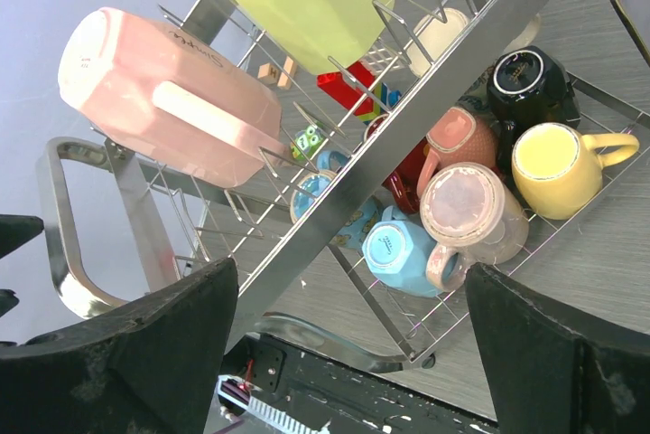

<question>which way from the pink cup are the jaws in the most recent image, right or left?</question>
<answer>right</answer>
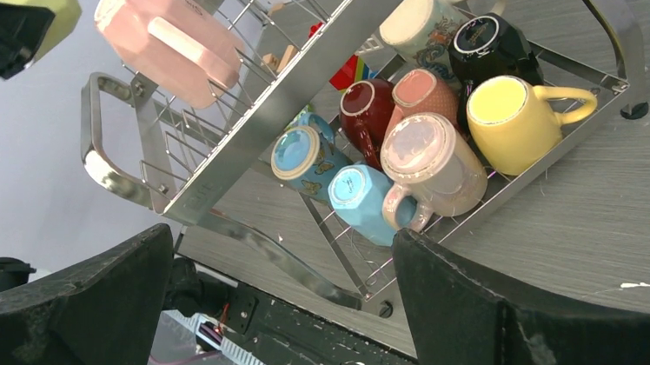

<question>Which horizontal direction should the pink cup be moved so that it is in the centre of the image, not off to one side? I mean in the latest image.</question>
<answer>right</answer>
